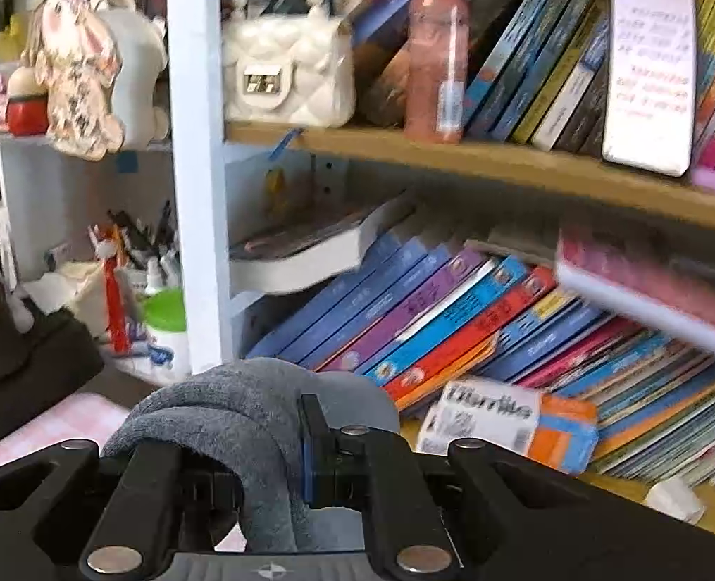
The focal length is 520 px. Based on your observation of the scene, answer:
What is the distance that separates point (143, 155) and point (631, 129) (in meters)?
0.724

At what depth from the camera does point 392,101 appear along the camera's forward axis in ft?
1.311

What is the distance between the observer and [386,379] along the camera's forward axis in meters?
0.516

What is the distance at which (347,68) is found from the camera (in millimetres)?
375

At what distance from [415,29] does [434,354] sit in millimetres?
287

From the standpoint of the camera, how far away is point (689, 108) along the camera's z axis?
310 millimetres

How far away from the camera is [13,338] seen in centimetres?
50.6

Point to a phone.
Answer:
(649, 74)

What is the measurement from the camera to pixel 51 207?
707 millimetres

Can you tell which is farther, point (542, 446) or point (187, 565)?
point (542, 446)

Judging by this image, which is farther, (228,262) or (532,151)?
(228,262)

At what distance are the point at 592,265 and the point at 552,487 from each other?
29.6 centimetres

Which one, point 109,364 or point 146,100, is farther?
point 109,364

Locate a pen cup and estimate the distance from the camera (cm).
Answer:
(167,327), 57.1 cm

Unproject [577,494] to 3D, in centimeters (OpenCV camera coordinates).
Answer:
(3.5, 3.1, 7.2)

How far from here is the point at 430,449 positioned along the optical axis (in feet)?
1.494

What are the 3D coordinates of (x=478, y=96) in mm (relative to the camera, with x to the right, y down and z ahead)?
(100, -151, 392)

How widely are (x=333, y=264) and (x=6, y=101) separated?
0.523 meters

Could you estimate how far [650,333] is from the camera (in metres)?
0.399

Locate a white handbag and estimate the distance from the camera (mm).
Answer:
(287, 74), 365 mm
